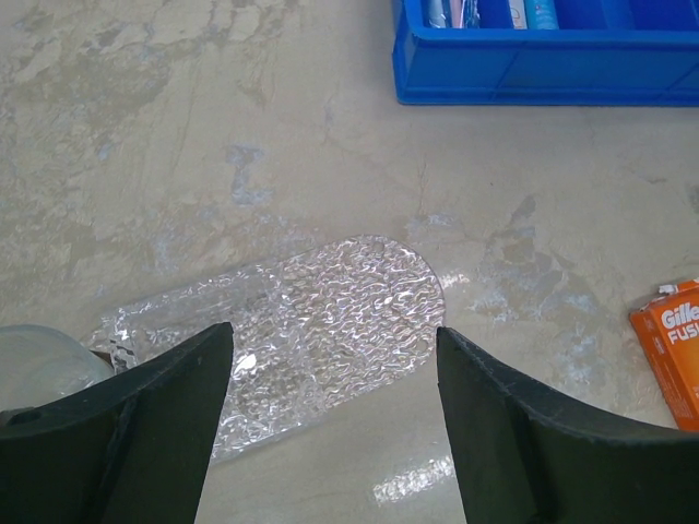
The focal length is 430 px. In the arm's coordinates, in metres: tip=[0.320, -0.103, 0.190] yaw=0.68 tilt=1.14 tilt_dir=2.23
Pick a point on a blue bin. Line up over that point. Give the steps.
Blue bin: pixel (617, 51)
Spot straight below the gripper: (330, 368)
Gap right in the picture ≈ 0.218 m
Gap up in the picture ≈ 0.236 m
Picture right, in the arm's axes = (cos(yaw), sin(yaw)) = (cos(0.68), sin(0.68)) = (0.778, 0.629)
Picture up, in the arm's axes = (-sin(yaw), cos(yaw)) = (-0.629, 0.778)
Move = gap right × picture right + gap up × picture up = 0.218 × (0.778, 0.629) + 0.236 × (-0.629, 0.778) = (0.021, 0.321) m
New position = tip + move = (0.320, -0.103) + (0.021, 0.321) = (0.341, 0.218) m
Distance to move = √(0.021² + 0.321²) = 0.322 m
Already lined up (within 0.02 m)? 0.322 ≥ 0.02, so no
